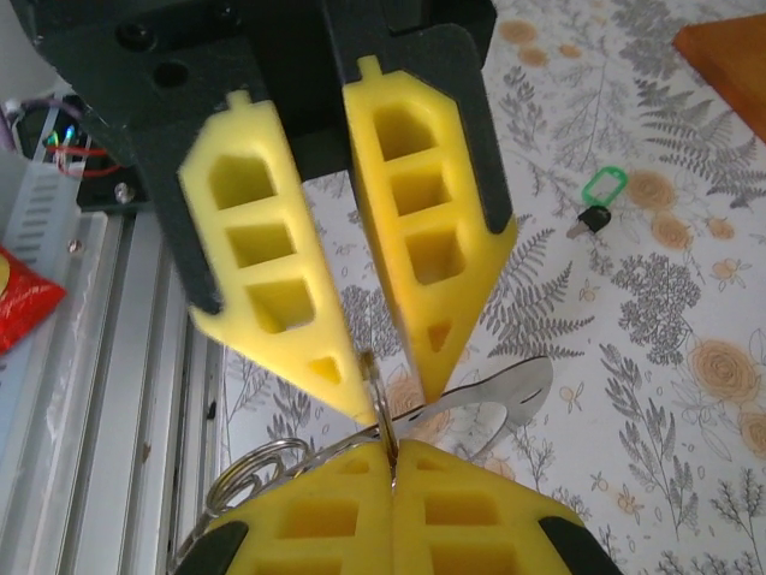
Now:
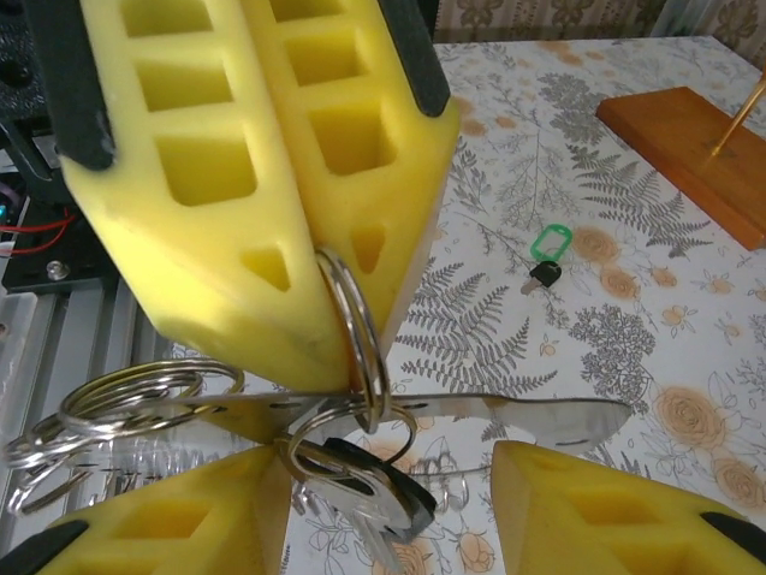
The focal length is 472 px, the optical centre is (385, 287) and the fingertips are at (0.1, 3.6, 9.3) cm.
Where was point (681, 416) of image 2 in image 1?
[715, 369]
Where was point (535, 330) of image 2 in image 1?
[577, 275]
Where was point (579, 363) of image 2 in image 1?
[617, 311]
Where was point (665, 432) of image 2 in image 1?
[696, 383]
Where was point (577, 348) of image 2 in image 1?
[618, 295]
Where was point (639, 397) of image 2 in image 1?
[674, 348]
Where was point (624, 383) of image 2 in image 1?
[661, 333]
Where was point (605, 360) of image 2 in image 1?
[645, 309]
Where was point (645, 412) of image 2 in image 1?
[678, 362]
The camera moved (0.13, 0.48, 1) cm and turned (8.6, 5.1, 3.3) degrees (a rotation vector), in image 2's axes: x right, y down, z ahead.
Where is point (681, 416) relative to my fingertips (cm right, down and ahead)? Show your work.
Match in image 1: (715, 369)
Lens distortion: small
Without the rotation = (715, 369) rotated by (-8.6, -5.1, -3.3) degrees = (672, 420)
Disparity in x = 672 − 681 = -9 px, too small to triangulate
Depth ≈ 28.7 cm
Right of the camera ≈ 18.2 cm
Down from the camera ≈ 8.0 cm
From the fingertips = (right, down, depth) − fingertips = (18.2, 8.0, 28.7) − (0.1, 3.6, 9.3) = (18.1, 4.4, 19.4) cm
If I closed now, would that point be between the fingertips? no
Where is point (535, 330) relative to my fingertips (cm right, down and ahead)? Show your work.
Match in image 1: (577, 275)
Lens distortion: small
Without the rotation = (577, 275) rotated by (-8.6, -5.1, -3.3) degrees = (532, 336)
Disparity in y = 336 − 330 = 6 px, too small to triangulate
Depth ≈ 32.1 cm
Right of the camera = (x − centre x) × depth ÷ focal length = (535 − 385) × 32.1 ÷ 472 = 10.2 cm
Down from the camera = (y − centre y) × depth ÷ focal length = (330 − 287) × 32.1 ÷ 472 = 2.9 cm
From the fingertips = (right, down, depth) − fingertips = (10.2, 2.9, 32.1) − (0.1, 3.6, 9.3) = (10.1, -0.7, 22.8) cm
If I closed now, would that point be between the fingertips? no
